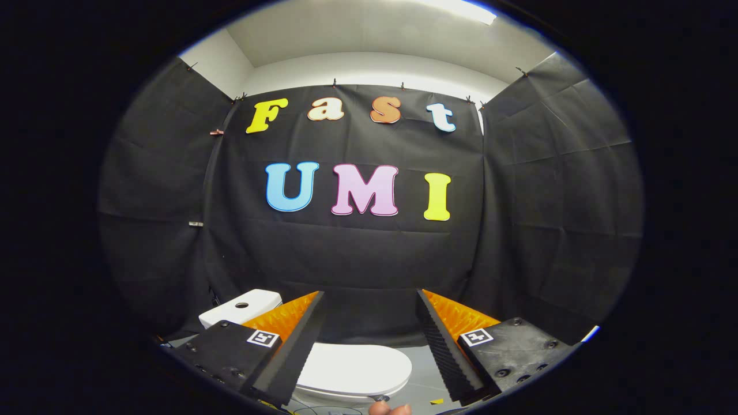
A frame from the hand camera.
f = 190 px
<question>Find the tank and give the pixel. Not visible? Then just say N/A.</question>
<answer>x=242, y=307</answer>
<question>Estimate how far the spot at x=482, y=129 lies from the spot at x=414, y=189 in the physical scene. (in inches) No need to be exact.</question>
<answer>roughly 32 inches</answer>
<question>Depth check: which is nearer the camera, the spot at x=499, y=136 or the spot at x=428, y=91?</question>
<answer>the spot at x=499, y=136</answer>
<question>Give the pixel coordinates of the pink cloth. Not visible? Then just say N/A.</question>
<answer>N/A</answer>
